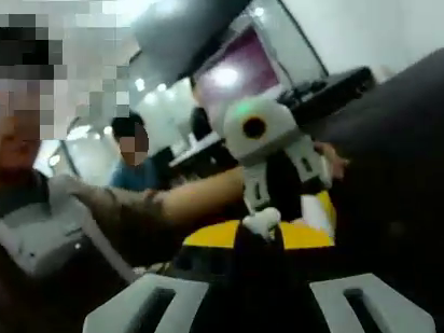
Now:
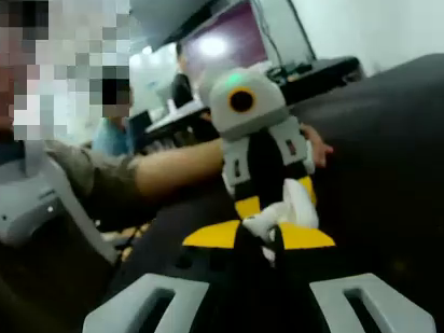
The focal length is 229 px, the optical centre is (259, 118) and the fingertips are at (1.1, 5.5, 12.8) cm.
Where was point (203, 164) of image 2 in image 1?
[225, 191]
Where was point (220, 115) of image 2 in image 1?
[235, 143]
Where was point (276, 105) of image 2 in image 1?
[288, 126]
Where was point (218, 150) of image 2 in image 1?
[238, 176]
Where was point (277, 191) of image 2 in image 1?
[297, 208]
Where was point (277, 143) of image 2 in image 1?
[293, 163]
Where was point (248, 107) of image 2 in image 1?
[261, 132]
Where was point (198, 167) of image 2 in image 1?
[222, 194]
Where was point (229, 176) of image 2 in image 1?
[250, 199]
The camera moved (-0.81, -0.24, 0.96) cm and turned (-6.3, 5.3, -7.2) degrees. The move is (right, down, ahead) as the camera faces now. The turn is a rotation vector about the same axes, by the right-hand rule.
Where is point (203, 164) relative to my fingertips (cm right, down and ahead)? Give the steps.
In image 1: (225, 191)
Lens distortion: small
With the camera's turn undone = (225, 191) rotated by (6.3, -5.3, 7.2) degrees = (197, 159)
Disparity in x = 197 - 203 = -6 px, too small to triangulate
Estimated depth ~ 32.8 cm
Right of the camera ~ -8.4 cm
Down from the camera ~ 6.8 cm
From the fingertips = (right, down, depth) - fingertips = (-8.4, 6.8, 32.8) - (1.1, 5.5, 12.8) = (-9.5, 1.3, 20.0) cm
Between the fingers? no
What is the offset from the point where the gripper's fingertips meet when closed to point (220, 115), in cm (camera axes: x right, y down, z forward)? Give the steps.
In image 1: (235, 143)
Lens distortion: small
With the camera's turn undone = (235, 143) rotated by (6.3, -5.3, 7.2) degrees = (212, 113)
Disparity in x = 212 - 220 = -8 px, too small to triangulate
Estimated depth ~ 22.6 cm
Right of the camera = (x - centre x) * depth / focal length = (220 - 259) * 22.6 / 229 = -3.8 cm
Down from the camera = (y - centre y) * depth / focal length = (115 - 118) * 22.6 / 229 = -0.3 cm
From the fingertips = (right, down, depth) - fingertips = (-3.8, -0.3, 22.6) - (1.1, 5.5, 12.8) = (-4.9, -5.8, 9.8) cm
Between the fingers? no
